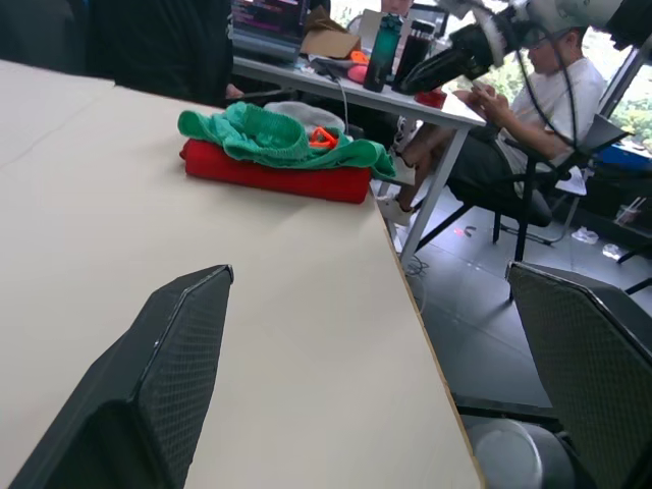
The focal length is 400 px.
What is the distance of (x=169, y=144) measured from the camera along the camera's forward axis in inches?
19.45

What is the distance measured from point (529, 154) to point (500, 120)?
13.5cm

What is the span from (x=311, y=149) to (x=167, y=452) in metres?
0.419

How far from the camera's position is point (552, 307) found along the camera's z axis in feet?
0.267

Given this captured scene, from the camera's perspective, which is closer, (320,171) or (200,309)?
(200,309)

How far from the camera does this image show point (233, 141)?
0.425m

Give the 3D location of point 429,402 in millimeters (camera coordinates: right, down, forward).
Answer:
(71, 108, 271)

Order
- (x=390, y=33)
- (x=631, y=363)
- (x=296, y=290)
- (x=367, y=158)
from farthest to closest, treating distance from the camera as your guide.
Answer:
(x=390, y=33), (x=367, y=158), (x=296, y=290), (x=631, y=363)

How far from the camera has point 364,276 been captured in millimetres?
371

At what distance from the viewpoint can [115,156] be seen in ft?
1.414

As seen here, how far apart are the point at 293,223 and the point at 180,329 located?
0.349 metres

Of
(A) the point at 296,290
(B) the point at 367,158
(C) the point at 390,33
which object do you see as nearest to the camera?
(A) the point at 296,290

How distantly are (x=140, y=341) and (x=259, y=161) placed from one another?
393 millimetres

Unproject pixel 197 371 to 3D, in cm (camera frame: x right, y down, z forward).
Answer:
(-2.4, 2.4, 7.5)

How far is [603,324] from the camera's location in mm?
66

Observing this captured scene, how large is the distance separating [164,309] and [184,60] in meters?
0.975

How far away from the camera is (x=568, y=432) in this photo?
76 millimetres

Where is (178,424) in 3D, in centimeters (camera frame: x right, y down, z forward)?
(-2.4, 3.0, 6.6)

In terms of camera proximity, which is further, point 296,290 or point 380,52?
point 380,52

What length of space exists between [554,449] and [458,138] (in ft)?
2.958

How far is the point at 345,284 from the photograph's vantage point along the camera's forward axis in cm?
35.3

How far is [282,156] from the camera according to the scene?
17.19 inches

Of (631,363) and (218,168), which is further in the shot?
(218,168)
